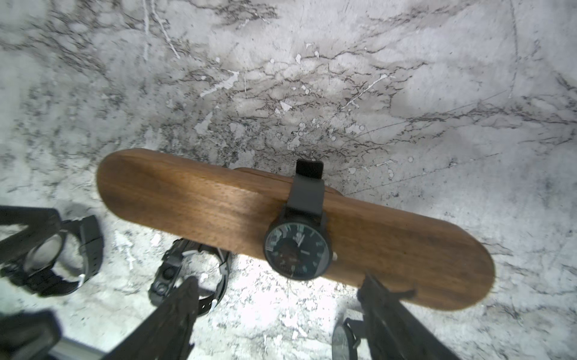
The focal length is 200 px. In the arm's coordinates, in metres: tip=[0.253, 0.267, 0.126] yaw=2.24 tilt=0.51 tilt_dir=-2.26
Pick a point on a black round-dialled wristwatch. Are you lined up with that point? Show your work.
Black round-dialled wristwatch: pixel (297, 243)
Going straight down, the gripper lands at: (287, 266)
Gap right in the image ~ 0.006 m
Gap up in the image ~ 0.014 m
Image right, in the arm's axes = (cos(yaw), sin(yaw)) = (cos(2.24), sin(2.24)) = (-0.620, 0.784)
Image up, in the arm's axes = (-sin(yaw), cos(yaw)) = (-0.784, -0.620)
Move = gap right * image right + gap up * image up = 0.006 * (-0.620, 0.784) + 0.014 * (-0.784, -0.620) = (-0.015, -0.004) m
New position = tip + move = (0.253, 0.267) + (-0.015, -0.004) = (0.238, 0.263) m
Distance to move = sqrt((-0.015)**2 + (-0.004)**2) = 0.016 m
Lined up (within 0.02 m)? 0.016 < 0.02, so yes
